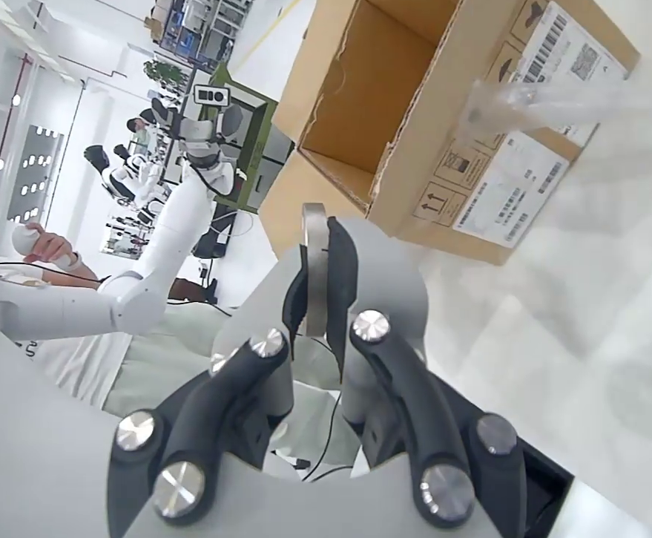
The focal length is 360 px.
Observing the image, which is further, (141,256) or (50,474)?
(141,256)

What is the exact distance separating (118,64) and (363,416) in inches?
298.02

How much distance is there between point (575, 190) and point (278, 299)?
0.357 metres

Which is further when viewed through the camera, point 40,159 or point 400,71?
point 40,159

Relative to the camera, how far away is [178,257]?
2.363ft

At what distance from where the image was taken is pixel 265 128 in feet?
6.613

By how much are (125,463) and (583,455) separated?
0.370 m

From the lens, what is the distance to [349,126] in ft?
1.812

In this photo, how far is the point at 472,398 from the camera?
0.405 meters

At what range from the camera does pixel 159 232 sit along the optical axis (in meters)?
0.700

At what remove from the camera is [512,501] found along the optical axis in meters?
0.064

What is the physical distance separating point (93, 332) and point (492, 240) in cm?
67.4

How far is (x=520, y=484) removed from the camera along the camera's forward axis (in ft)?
0.216

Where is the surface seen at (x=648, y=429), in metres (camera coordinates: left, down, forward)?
(-0.250, 0.126, 0.263)

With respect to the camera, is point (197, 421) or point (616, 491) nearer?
point (197, 421)

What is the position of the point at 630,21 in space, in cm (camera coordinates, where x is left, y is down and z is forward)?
(-29.3, -23.7, 30.3)

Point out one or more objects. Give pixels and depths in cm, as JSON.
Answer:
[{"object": "thin round silver metal disc", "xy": [314, 268], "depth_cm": 11.6}]

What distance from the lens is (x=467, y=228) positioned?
1.121ft
